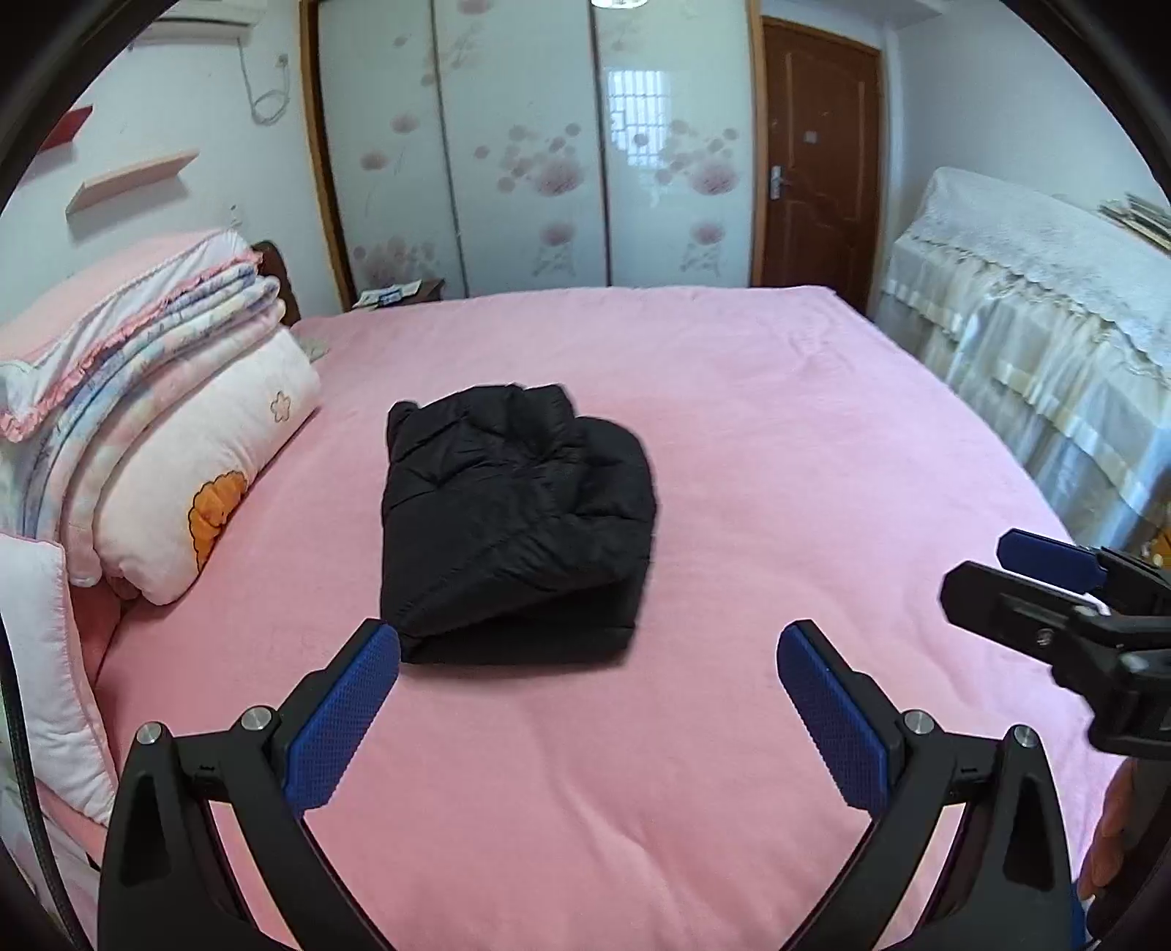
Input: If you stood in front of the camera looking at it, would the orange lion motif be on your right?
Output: Yes.
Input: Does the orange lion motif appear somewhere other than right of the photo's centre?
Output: Yes.
